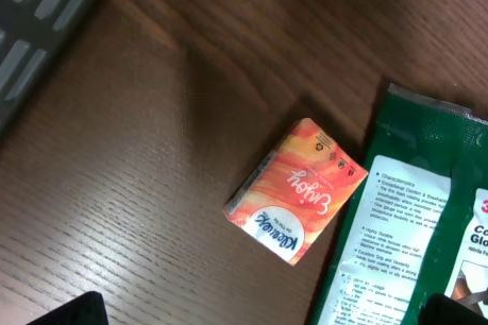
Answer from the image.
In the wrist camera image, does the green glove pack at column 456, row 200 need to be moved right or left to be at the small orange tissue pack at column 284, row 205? left
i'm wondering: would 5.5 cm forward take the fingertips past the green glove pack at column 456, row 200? nope
